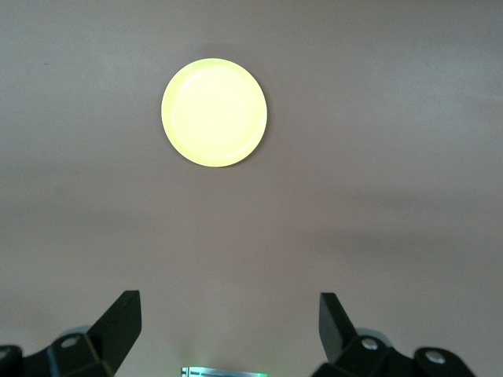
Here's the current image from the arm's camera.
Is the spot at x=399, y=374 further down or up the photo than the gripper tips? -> down
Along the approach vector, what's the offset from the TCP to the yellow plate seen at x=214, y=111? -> 40.2cm
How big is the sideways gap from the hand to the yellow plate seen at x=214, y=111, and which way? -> left by 5.6cm
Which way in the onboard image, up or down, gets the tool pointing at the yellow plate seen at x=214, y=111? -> up
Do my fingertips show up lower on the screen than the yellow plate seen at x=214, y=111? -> yes
